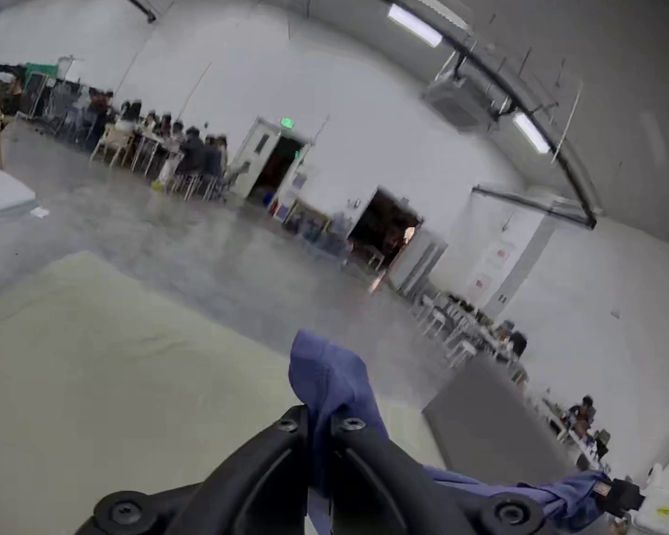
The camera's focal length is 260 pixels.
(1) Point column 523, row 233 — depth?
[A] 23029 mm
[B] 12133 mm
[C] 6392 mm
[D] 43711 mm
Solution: [C]
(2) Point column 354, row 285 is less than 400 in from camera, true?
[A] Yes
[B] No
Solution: [A]
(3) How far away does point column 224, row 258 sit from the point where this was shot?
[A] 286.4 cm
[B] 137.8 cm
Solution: [A]
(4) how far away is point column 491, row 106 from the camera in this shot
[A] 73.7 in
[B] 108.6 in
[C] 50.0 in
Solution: [B]
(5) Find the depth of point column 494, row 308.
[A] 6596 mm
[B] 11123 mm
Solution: [A]
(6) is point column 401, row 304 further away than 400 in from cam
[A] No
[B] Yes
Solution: [A]
